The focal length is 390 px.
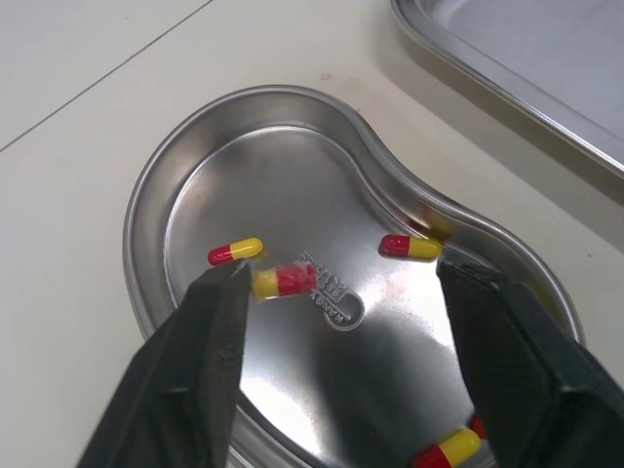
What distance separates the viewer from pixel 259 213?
0.554 ft

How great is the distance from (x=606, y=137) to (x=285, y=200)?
0.121 meters

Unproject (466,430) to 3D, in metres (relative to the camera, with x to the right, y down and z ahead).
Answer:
(0.048, 0.063, 0.123)

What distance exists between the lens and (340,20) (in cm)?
20.7

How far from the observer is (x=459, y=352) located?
0.092 metres

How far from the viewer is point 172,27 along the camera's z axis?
234mm

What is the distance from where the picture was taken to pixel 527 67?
0.177 meters

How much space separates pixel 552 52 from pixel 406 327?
0.480 feet

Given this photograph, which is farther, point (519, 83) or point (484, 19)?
point (484, 19)

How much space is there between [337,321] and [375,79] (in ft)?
0.392

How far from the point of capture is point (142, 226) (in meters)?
0.155

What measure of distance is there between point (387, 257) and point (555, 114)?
80 mm

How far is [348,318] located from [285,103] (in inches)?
3.75

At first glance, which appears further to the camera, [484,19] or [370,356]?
[484,19]

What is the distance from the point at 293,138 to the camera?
17.5 cm

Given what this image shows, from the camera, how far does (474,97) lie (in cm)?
17.5

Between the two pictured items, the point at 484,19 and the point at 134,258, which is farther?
the point at 484,19

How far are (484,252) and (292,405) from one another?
8.7 centimetres

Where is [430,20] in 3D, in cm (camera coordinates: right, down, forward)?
(5.1, -9.5, 17.2)

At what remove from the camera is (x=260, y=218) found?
0.168 meters

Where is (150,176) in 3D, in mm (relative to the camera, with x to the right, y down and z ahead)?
(-68, -24, 161)
